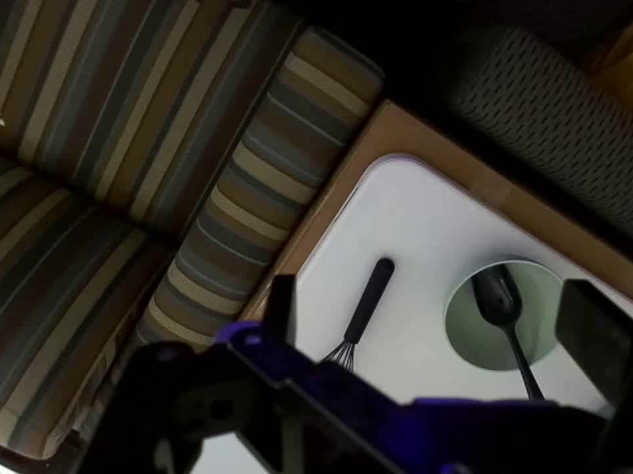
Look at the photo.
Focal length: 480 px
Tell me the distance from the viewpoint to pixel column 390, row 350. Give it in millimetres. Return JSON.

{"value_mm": 673}

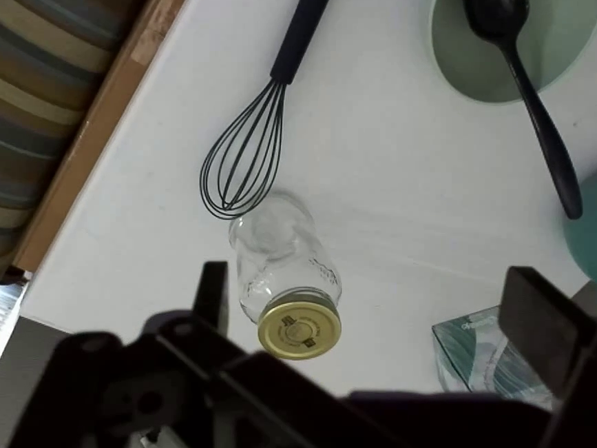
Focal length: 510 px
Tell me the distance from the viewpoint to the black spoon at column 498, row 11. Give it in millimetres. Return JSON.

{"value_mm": 439}

